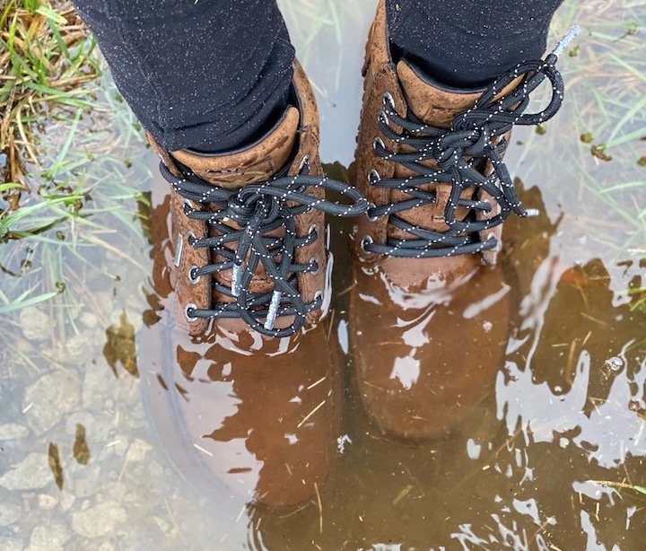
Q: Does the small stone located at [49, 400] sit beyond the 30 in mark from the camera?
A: No.
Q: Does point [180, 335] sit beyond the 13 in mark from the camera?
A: Yes.
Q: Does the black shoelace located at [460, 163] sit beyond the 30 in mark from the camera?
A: No.
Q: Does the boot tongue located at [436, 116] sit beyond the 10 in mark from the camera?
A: Yes.
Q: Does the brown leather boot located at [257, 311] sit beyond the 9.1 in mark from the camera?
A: Yes.
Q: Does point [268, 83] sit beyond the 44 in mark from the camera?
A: No.
